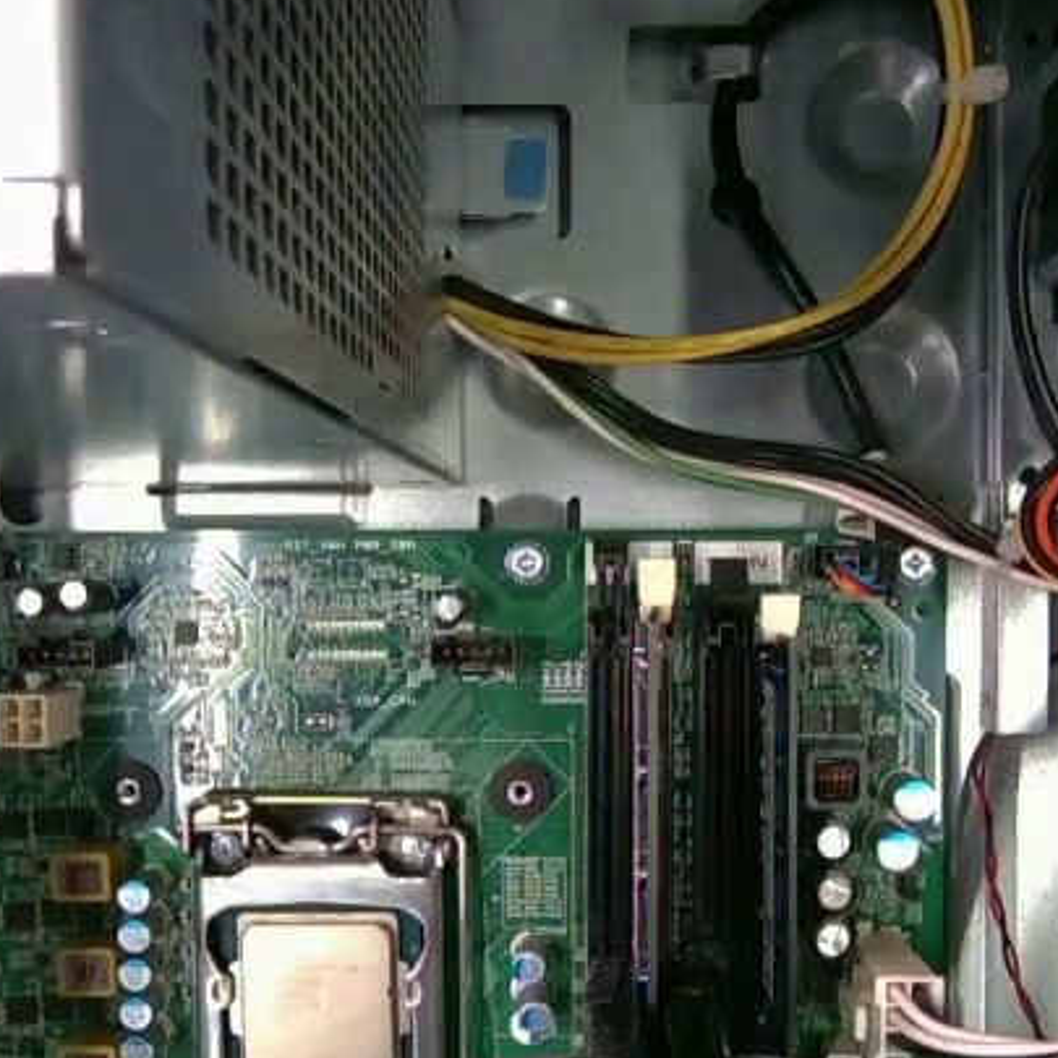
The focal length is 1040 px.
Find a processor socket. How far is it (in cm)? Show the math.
Position in the image: (322, 988)
Endpoints: (236, 1000), (395, 1000)
Size in pixels = 395 − 236 = 159 px
Actual size ≈ 3.0 cm
Distance = focal length × actual size ÷ size in pixels = 1040 × 3.0 ÷ 159 = 19.6 cm
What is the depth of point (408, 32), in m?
0.149
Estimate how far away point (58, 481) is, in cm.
19.1
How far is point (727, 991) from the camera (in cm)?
17.8
